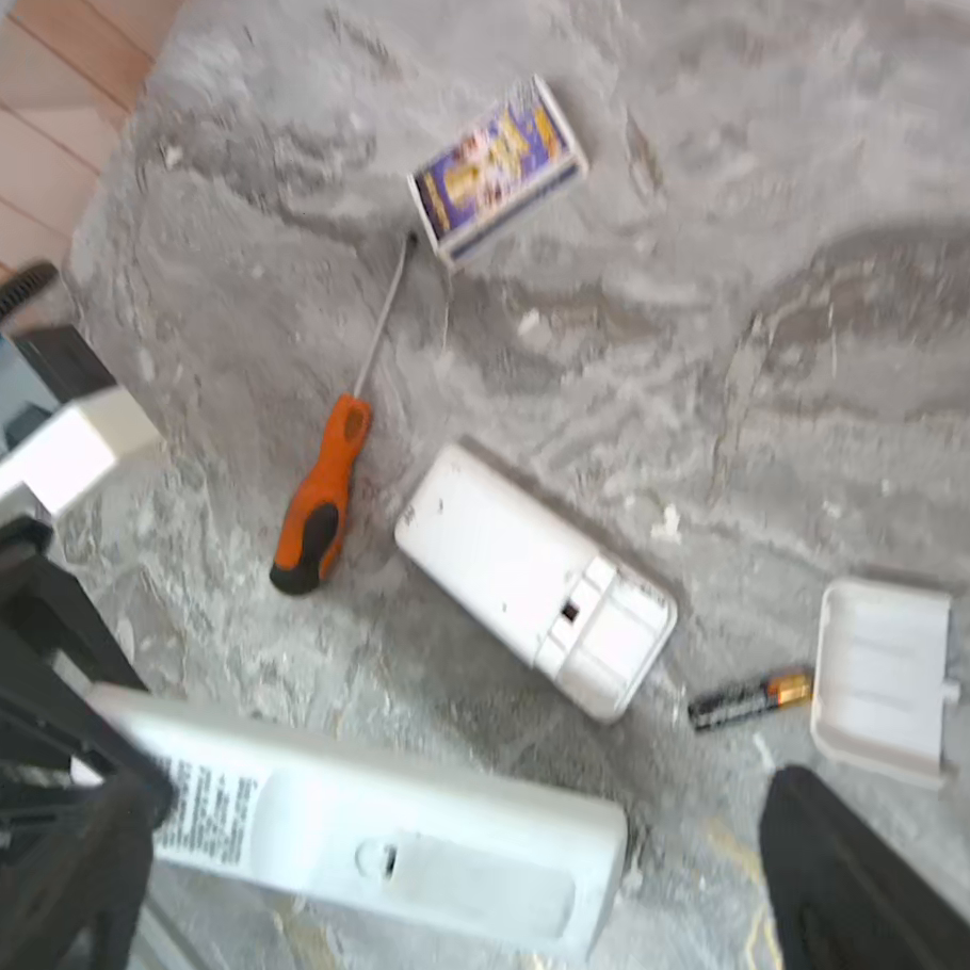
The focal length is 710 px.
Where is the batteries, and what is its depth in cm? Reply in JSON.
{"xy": [752, 697], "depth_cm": 25.5}
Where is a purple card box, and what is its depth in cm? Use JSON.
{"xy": [496, 164], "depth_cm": 37.8}
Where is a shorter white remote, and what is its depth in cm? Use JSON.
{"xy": [535, 580], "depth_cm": 29.7}
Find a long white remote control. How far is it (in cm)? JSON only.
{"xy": [391, 830], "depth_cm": 21.8}
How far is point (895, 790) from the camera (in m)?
0.232
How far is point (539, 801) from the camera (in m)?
0.220
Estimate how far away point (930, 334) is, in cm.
26.6
